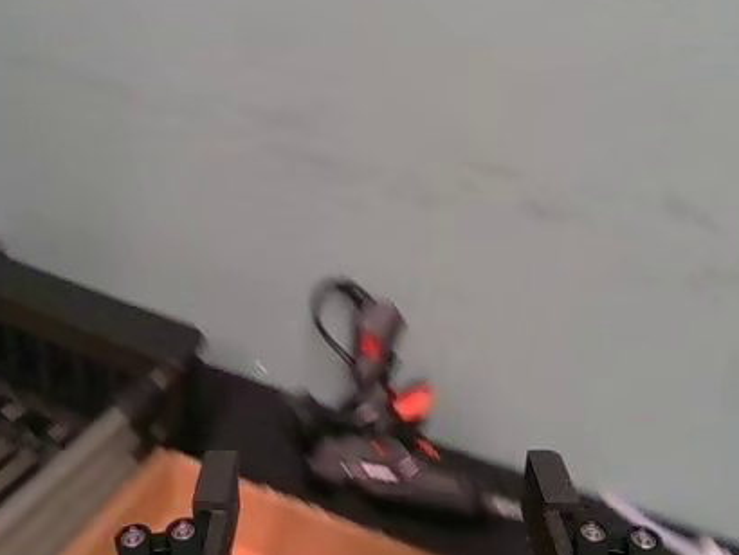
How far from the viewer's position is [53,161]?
45.3 cm

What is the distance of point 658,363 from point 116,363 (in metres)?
0.271

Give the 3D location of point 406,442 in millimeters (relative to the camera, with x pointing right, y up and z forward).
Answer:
(19, -87, 377)

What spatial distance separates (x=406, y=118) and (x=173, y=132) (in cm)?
14.3

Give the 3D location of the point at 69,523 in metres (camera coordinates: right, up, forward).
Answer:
(-0.123, -0.101, 0.289)

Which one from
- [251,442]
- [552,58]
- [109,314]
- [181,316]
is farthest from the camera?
[181,316]

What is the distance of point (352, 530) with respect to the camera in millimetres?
319

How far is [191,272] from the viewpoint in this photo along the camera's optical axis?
448 millimetres

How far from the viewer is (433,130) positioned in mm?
353

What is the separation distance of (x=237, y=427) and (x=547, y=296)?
19.7 cm

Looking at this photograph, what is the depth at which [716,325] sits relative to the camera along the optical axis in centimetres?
34.5

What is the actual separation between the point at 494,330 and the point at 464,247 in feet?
0.165

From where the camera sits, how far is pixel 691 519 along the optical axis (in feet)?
1.308

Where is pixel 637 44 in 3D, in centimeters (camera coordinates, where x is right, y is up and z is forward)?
(11.6, 10.1, 30.5)

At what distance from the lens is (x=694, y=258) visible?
13.18 inches

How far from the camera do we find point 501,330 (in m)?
0.386

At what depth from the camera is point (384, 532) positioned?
371mm

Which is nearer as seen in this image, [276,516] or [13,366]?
[276,516]

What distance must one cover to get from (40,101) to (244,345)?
0.199 meters

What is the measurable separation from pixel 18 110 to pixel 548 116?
0.330 m

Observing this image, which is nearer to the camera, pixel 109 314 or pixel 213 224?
pixel 109 314

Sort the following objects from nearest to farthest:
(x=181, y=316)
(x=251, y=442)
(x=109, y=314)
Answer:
(x=109, y=314) < (x=251, y=442) < (x=181, y=316)

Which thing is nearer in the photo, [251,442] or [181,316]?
[251,442]
